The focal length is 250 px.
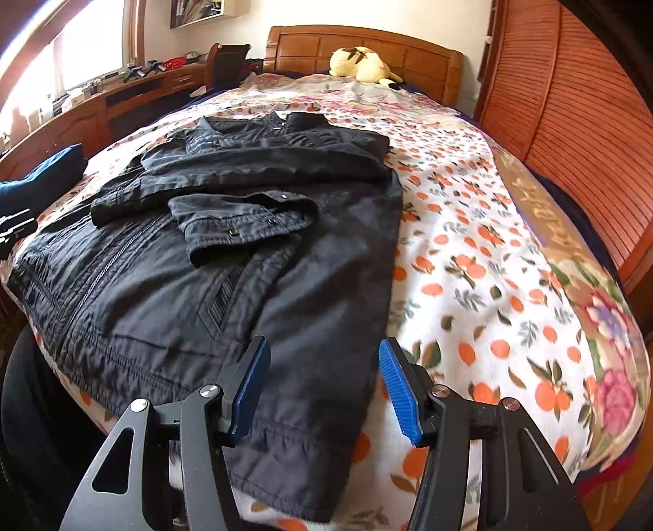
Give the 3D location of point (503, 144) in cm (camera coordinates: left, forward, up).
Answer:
(-84.0, 85.0, 63.6)

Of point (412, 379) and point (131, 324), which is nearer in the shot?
point (412, 379)

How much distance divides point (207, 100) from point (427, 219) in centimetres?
120.9

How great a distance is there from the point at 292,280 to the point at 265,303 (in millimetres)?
29

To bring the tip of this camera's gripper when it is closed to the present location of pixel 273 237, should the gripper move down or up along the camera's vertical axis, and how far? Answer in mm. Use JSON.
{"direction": "up", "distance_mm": 76}

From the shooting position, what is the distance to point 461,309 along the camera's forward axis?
0.200 m

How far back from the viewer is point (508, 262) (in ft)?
0.903

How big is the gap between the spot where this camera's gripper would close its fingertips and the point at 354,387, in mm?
33

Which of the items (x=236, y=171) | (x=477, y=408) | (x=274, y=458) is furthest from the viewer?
(x=236, y=171)

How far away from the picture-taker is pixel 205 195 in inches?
10.45

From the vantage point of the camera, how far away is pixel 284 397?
131 millimetres

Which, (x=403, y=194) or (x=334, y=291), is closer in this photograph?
(x=334, y=291)

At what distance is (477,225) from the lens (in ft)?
1.048

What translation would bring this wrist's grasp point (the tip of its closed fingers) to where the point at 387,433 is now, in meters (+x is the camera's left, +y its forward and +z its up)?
(-0.037, 0.002, -0.058)

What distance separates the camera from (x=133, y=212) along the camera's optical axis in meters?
0.247

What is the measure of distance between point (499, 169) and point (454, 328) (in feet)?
1.757

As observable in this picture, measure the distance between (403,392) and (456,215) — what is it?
32.1 cm

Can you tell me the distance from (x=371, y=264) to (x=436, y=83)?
1.810m

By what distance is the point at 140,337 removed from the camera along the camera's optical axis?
14.6 centimetres

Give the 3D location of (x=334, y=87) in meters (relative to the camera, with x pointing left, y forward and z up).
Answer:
(-0.051, 1.138, 1.088)

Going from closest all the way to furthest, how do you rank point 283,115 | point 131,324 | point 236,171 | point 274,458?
point 274,458 < point 131,324 < point 236,171 < point 283,115

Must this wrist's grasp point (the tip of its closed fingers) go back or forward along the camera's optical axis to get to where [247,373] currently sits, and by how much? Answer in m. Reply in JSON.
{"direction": "back", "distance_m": 0.043}

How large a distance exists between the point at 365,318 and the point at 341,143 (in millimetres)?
301

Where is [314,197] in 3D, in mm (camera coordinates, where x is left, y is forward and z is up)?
(13, 303, 102)

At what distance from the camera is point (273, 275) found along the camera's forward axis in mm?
196

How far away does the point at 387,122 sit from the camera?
667 millimetres
